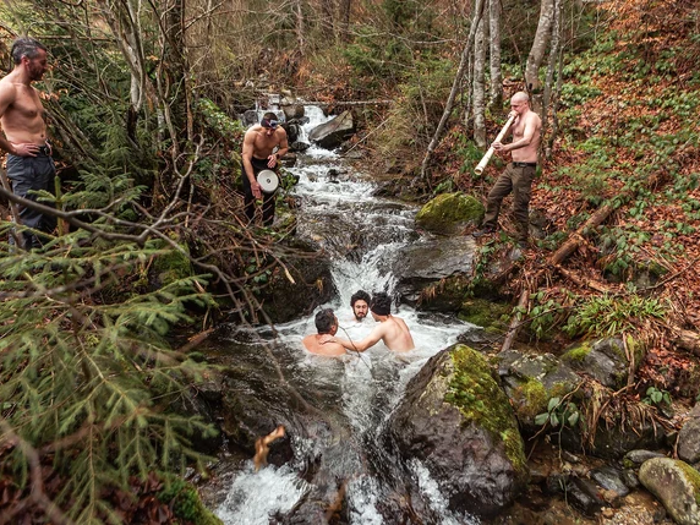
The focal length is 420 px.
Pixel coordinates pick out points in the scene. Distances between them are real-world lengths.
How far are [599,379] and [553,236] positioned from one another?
9.00 feet

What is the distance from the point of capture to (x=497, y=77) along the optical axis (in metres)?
10.6

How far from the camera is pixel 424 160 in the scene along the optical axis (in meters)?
9.89

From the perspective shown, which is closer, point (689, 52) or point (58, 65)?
point (58, 65)

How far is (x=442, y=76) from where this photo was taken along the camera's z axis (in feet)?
35.3

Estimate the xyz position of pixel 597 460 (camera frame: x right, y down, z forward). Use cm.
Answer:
(243, 195, 420)

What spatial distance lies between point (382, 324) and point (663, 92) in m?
8.56

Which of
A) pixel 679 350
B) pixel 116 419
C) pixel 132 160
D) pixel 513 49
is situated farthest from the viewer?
pixel 513 49

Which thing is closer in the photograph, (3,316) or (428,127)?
(3,316)

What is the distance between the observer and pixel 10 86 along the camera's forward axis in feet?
12.3

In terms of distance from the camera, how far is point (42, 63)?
385 cm

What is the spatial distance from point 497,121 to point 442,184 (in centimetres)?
240

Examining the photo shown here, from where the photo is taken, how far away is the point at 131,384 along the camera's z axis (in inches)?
98.6

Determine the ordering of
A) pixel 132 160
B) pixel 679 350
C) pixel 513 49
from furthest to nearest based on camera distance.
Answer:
pixel 513 49
pixel 132 160
pixel 679 350

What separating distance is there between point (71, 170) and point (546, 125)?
8.44 meters

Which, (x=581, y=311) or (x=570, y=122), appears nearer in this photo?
(x=581, y=311)

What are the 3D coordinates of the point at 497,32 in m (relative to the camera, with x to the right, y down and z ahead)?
(3.37, -5.28, 9.71)

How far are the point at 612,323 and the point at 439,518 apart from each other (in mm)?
3193

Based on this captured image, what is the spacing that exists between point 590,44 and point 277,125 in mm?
10184

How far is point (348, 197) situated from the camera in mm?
10248

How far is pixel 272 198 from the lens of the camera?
662cm

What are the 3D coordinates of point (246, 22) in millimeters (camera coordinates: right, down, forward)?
(-3423, -7914, 13641)

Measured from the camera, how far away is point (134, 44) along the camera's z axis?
17.1ft
